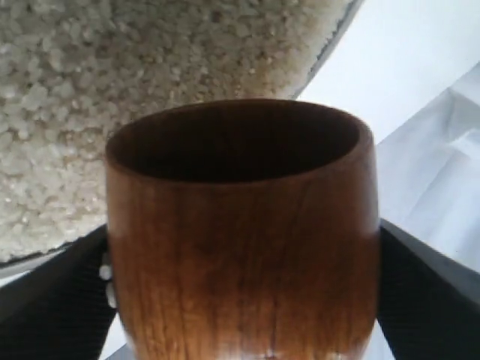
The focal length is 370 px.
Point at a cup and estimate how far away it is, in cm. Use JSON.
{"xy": [240, 255], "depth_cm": 7.0}
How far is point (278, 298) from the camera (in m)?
0.07
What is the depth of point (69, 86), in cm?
10.5
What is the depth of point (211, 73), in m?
0.14
